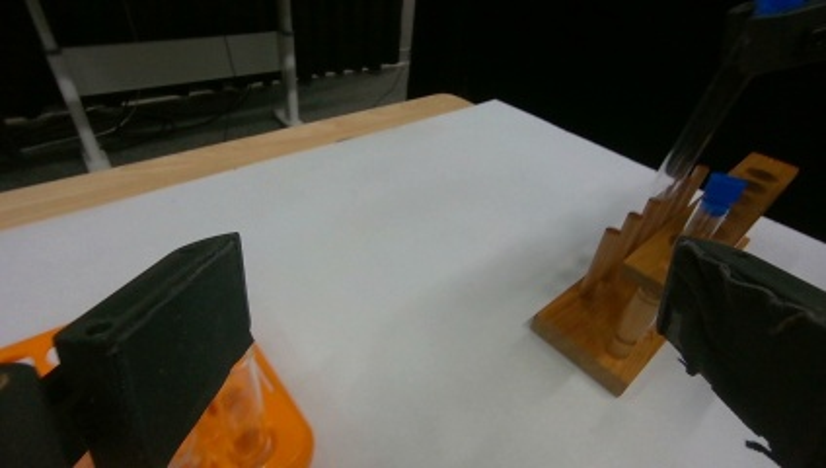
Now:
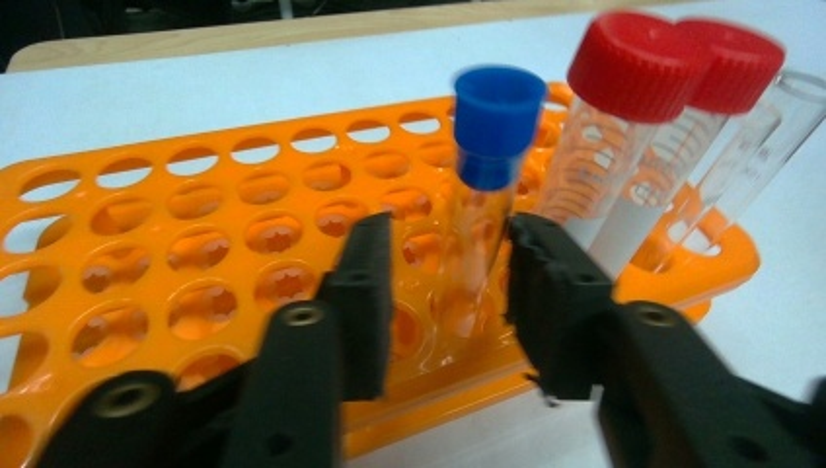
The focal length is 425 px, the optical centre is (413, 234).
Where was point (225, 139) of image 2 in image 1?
out of view
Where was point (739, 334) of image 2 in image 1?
out of view
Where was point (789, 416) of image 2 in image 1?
on the gripper
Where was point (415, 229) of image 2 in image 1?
out of view
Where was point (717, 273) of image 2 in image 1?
out of view
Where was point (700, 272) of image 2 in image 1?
out of view
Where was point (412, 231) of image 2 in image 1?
out of view
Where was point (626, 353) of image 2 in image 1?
on the gripper
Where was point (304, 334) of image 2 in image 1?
on the gripper
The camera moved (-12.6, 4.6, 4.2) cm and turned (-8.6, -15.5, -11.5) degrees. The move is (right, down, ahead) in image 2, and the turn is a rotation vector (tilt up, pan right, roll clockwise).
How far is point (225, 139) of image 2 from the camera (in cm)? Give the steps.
Same point in image 1: out of view, so can't triangulate
Estimated depth: about 16.5 cm
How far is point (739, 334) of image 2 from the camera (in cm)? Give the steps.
Same point in image 1: out of view, so can't triangulate
Estimated depth: about 17.7 cm
